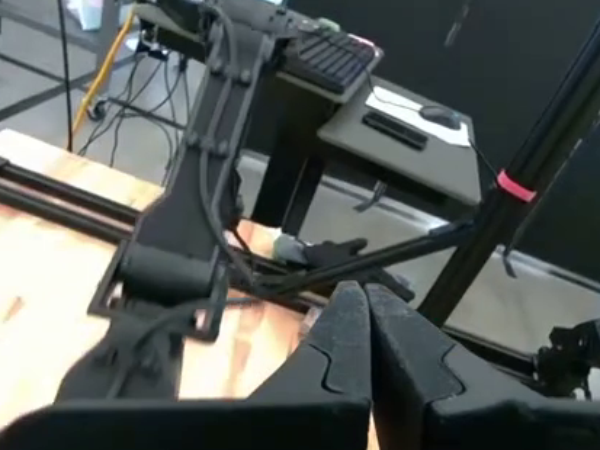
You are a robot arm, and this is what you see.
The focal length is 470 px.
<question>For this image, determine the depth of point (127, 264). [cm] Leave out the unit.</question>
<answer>32.0</answer>
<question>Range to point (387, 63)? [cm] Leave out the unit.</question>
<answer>237.3</answer>
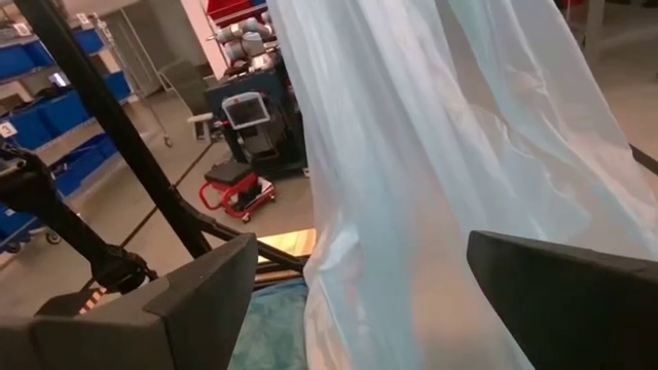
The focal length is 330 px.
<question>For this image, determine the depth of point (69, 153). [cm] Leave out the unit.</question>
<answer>340.8</answer>
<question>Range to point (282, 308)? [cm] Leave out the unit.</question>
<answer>64.5</answer>
